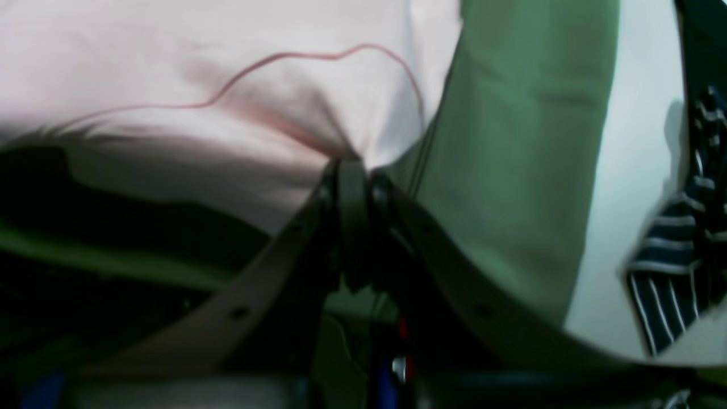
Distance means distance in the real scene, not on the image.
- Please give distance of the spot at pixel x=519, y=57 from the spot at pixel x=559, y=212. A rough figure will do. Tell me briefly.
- approx 15 centimeters
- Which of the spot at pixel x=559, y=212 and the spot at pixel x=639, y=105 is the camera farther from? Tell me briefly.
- It's the spot at pixel x=639, y=105.
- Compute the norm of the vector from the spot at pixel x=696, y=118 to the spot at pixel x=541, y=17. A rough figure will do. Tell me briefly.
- That's roughly 21 centimeters.
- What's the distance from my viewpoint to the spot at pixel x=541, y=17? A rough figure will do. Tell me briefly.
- Looks like 31 centimeters.
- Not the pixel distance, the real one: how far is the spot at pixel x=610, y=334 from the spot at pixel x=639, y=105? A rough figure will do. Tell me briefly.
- Best guess: 24 centimeters.
